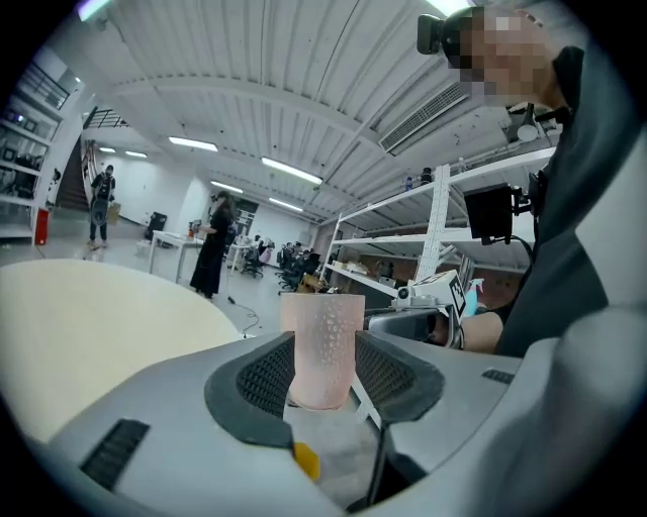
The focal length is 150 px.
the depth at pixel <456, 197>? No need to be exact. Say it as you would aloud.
one hundred centimetres
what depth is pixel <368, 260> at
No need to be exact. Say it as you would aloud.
two hundred sixty-one centimetres
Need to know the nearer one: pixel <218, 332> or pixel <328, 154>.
pixel <218, 332>
